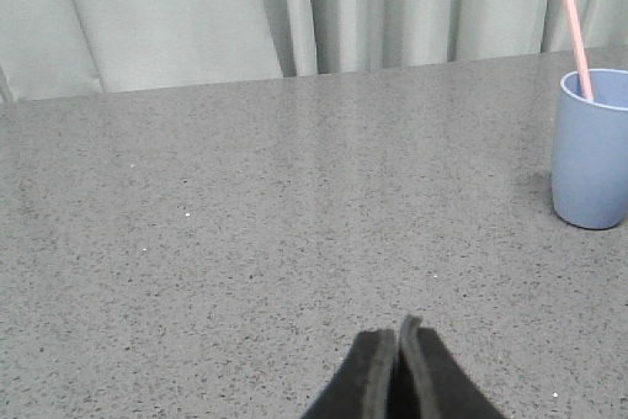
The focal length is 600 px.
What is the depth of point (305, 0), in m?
0.695
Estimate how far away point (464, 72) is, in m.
0.756
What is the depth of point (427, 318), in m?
0.382
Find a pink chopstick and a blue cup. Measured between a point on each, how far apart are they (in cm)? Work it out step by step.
Pink chopstick: at (581, 49), depth: about 45.0 cm
Blue cup: at (606, 144), depth: about 41.7 cm
Difference across the image: about 7.5 cm
Depth difference = 45.0 - 41.7 = 3.3 cm
Straight-line distance = sqrt(difference across the image^2 + depth difference^2) = sqrt(7.5^2 + 3.3^2) = 8.2 cm
